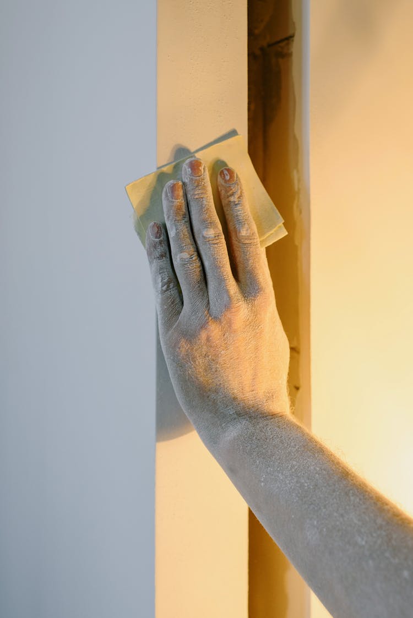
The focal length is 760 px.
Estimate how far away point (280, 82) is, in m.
0.619
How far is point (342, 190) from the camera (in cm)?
60.9
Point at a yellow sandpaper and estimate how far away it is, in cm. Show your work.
Pixel: (214, 163)
Edge pixels: (126, 186), (267, 192)
Size in pixels = √((267 - 126)² + (192 - 186)²) = 141 px
Physical size ≈ 10.0 cm
Distance from the camera = focal length · physical size / size in pixels = 760 · 10.0 / 141 = 53.9 cm
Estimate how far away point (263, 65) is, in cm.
63.0
